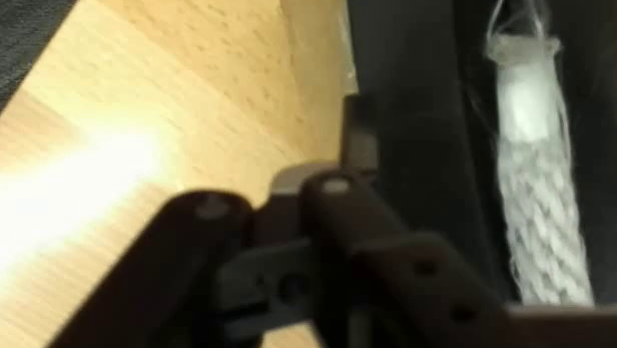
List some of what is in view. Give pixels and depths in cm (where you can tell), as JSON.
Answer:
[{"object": "channel strip", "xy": [404, 41], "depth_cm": 17.1}, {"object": "rope", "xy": [544, 212]}]

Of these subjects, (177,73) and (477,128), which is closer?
(477,128)

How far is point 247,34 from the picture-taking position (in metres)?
0.243

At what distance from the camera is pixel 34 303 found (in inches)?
11.49

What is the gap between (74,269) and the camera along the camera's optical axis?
284 millimetres

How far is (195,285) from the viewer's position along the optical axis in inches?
3.91

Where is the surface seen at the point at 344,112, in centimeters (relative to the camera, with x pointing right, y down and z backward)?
(0.8, -1.3, -15.2)

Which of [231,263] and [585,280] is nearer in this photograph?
[231,263]

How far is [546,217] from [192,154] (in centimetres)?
13.1

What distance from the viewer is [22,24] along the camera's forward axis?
1.164 metres

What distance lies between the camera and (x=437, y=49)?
0.170 metres

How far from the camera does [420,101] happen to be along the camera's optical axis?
0.175m

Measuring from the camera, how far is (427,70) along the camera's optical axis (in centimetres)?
17.3

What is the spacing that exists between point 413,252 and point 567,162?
91 millimetres

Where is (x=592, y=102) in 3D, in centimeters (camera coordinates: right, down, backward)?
(6.8, -1.7, -16.9)

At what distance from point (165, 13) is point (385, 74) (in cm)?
10.0

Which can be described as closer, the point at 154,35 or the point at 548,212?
the point at 548,212

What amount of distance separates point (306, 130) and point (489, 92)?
9.2 cm
